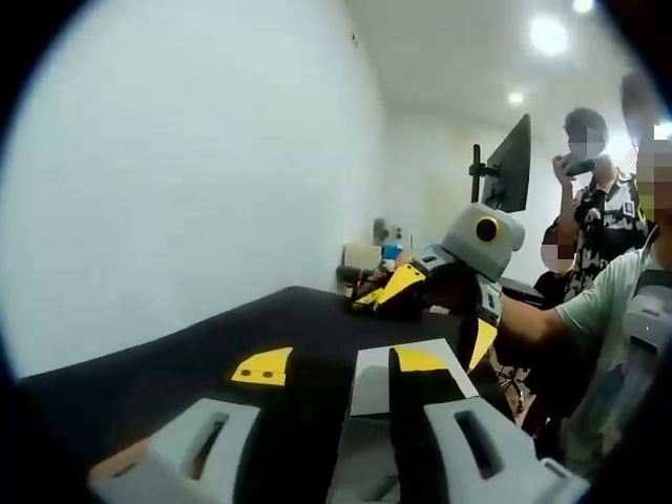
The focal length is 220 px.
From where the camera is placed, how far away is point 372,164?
5.829ft

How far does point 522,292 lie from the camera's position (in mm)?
605

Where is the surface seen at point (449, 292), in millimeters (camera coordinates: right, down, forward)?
(128, 47, 236)

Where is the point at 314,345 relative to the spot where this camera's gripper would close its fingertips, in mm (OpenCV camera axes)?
(-53, 154, 331)

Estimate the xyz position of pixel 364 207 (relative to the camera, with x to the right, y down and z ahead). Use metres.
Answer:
(0.198, -0.356, 1.766)

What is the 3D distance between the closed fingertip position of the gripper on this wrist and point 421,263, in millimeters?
117

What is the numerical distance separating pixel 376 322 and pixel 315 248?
52.6 centimetres

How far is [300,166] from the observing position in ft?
2.63

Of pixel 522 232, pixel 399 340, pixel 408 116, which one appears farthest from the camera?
pixel 408 116

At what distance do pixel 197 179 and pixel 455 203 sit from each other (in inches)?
93.52

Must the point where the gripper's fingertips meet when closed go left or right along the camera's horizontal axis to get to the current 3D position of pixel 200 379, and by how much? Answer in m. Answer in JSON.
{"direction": "left", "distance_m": 0.225}

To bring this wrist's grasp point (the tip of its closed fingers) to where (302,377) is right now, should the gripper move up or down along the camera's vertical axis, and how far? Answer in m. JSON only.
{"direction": "down", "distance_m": 0.167}

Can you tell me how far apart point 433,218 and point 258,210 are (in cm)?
205.8

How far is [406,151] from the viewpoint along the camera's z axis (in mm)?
2252

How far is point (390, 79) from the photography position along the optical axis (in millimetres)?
1643

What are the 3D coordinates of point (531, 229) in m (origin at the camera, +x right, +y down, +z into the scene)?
(2.217, -0.259, 1.874)

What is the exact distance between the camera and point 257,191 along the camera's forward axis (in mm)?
603

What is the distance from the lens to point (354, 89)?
46.12 inches

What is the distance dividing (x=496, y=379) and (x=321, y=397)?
1.183 ft

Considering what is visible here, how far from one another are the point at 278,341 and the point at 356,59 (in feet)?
5.47

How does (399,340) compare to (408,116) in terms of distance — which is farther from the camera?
(408,116)

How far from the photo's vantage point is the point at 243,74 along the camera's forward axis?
0.41 m

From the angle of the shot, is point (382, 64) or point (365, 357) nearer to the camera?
point (365, 357)

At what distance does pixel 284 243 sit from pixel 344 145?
73.8cm

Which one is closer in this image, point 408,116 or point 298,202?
point 298,202

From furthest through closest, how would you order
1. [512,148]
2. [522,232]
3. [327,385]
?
[512,148] → [327,385] → [522,232]

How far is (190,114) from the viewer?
328 millimetres
